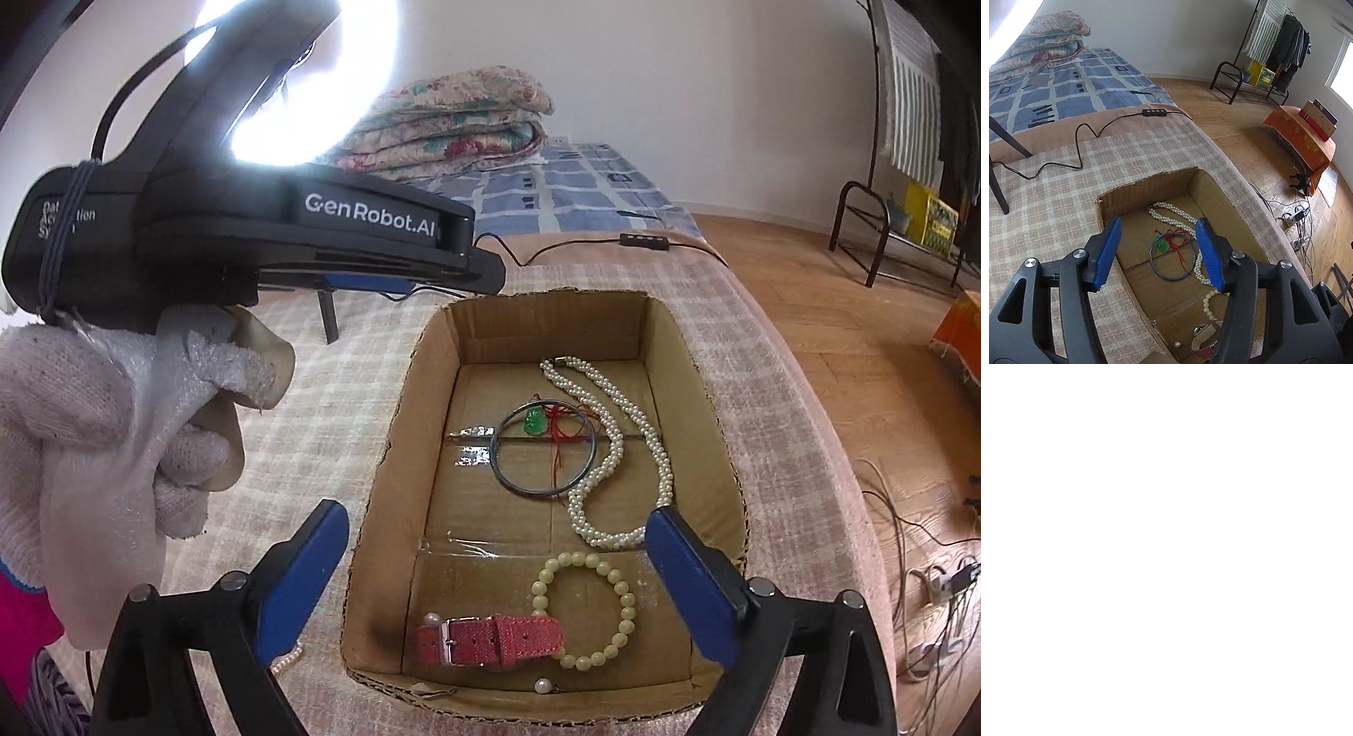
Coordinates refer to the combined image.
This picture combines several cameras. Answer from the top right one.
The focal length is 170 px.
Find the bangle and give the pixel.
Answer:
(1173, 256)

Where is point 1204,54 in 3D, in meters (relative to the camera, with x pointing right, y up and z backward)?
(0.394, 1.369, -1.473)

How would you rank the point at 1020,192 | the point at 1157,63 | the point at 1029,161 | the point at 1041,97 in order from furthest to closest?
the point at 1157,63
the point at 1041,97
the point at 1029,161
the point at 1020,192

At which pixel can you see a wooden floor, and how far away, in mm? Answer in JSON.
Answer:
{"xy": [1254, 131], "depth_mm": 1308}

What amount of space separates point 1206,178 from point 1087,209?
19.1 cm

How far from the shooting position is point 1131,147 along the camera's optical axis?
13.51 inches

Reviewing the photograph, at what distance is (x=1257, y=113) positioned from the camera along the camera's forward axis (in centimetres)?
162.7

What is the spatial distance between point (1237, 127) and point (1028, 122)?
133.1 cm

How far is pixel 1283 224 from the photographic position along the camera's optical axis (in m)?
0.772

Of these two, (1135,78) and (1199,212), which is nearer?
(1199,212)

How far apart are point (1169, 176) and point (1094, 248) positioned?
0.577 ft

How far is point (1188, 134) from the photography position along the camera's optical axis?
0.414m

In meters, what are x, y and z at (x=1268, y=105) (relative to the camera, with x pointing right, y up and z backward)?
(1.494, 1.121, -2.106)

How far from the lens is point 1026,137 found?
27.9 centimetres

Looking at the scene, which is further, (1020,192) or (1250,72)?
(1250,72)

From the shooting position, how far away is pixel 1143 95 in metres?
0.536

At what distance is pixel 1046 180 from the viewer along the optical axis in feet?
0.802

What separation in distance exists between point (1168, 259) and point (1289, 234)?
32.76 inches

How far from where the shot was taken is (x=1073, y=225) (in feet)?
0.720
